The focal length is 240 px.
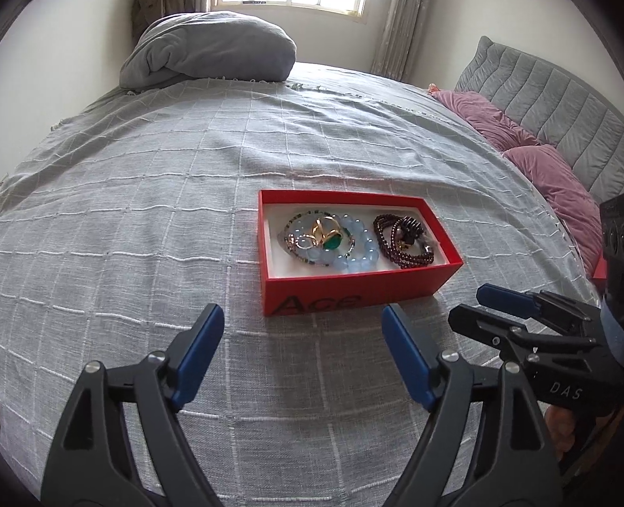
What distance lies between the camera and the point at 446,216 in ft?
1.07

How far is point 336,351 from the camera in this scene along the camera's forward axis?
0.611 ft

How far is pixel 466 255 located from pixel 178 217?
14.36 inches

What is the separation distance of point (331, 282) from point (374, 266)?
2.03 inches

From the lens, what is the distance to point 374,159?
1.280 feet

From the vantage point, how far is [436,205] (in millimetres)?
339

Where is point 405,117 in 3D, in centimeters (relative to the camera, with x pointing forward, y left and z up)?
(63.0, -29.5, 41.7)

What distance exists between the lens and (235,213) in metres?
0.26

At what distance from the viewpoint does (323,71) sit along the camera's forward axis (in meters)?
0.95

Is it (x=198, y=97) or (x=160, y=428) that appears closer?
(x=160, y=428)

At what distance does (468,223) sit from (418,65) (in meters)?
2.50

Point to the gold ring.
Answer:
[321, 234]

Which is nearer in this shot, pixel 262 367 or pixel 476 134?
pixel 262 367

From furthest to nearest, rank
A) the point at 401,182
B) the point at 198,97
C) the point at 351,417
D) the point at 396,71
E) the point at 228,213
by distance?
the point at 396,71
the point at 198,97
the point at 401,182
the point at 228,213
the point at 351,417

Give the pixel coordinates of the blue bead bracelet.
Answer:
[353, 255]

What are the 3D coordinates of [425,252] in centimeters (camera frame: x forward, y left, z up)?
(21.6, -10.9, 0.0)

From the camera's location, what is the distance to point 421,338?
8.6 centimetres

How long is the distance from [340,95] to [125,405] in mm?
849

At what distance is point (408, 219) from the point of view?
0.23 metres
